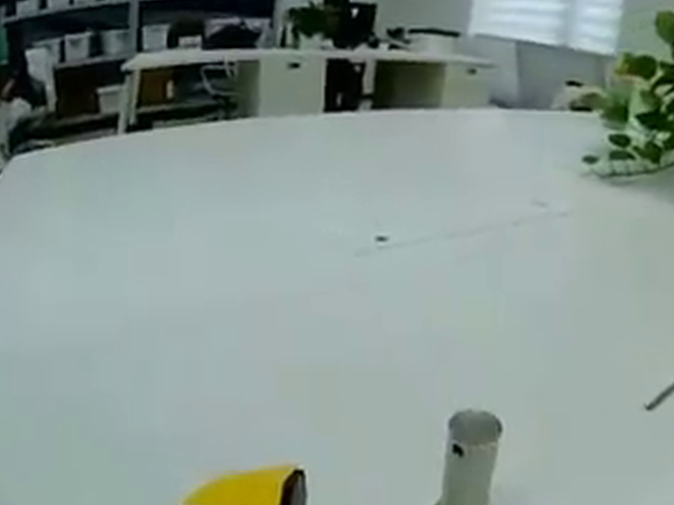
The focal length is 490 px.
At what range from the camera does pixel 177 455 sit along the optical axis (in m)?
0.232

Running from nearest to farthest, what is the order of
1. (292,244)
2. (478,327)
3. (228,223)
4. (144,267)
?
(478,327) → (144,267) → (292,244) → (228,223)

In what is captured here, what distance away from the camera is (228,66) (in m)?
4.197

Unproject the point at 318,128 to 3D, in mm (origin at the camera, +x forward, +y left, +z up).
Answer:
(869, 40, 220)

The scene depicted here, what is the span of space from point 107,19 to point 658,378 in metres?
5.299

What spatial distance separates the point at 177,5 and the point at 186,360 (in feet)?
16.574

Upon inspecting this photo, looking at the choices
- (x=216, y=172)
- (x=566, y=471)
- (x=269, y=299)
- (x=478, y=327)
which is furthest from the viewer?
(x=216, y=172)

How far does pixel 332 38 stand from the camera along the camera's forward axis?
3264mm

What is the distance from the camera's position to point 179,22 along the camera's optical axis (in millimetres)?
4444

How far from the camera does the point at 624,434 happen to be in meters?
0.224

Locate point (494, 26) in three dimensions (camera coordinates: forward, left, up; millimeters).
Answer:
(3552, -1176, 1863)

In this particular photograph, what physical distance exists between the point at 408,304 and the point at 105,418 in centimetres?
22.6

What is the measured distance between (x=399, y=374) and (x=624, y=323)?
184 millimetres

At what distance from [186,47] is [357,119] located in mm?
4361

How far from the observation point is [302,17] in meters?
3.044

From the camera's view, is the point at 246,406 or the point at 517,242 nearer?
the point at 246,406

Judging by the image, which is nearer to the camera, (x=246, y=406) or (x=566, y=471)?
(x=566, y=471)

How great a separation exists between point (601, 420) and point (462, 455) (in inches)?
5.15

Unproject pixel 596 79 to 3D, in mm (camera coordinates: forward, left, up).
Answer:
(1534, -912, 653)

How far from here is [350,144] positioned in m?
0.774

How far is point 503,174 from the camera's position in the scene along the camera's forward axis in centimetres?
65.2

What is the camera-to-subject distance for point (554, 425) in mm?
239

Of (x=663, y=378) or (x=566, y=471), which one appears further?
(x=663, y=378)
